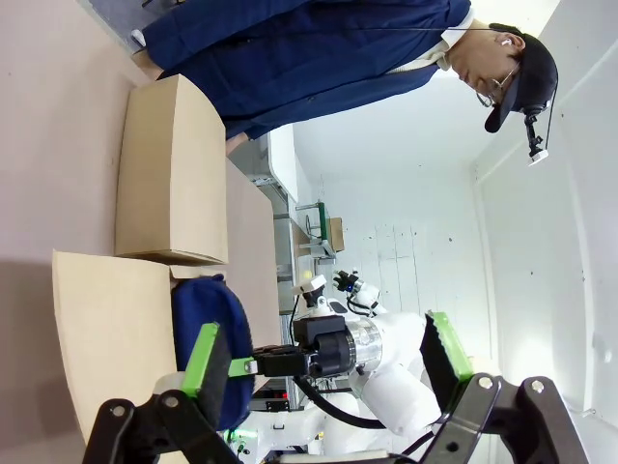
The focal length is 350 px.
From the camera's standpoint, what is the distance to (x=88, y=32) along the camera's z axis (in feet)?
1.077

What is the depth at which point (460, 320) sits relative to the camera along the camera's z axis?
10.929ft

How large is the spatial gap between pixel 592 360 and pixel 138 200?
2.536 meters

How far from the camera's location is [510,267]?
290.7 centimetres

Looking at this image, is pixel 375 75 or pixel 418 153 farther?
pixel 418 153

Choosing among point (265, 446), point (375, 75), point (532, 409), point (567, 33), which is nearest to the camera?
point (532, 409)

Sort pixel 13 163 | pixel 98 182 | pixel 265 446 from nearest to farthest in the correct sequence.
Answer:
pixel 13 163 → pixel 98 182 → pixel 265 446

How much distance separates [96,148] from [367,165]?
11.591 ft

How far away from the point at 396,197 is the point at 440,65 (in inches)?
123.42

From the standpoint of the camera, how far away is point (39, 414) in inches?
8.89

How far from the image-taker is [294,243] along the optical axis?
2.073 m

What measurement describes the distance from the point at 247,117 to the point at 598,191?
83.34 inches

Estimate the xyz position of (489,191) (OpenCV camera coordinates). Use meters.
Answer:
(1.872, -0.470, 3.294)

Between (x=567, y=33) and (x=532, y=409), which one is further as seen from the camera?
(x=567, y=33)

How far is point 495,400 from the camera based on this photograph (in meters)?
0.085

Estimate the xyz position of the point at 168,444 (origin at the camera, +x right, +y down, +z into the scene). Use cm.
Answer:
(-4.3, 6.3, 8.8)

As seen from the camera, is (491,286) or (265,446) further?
(491,286)

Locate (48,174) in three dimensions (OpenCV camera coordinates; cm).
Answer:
(-26.7, -6.4, 28.5)

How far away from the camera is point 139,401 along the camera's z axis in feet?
0.839

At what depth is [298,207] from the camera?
2100mm

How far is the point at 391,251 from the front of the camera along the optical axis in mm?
3617

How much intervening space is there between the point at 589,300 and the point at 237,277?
222.1cm

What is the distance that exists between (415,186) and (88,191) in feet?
12.176
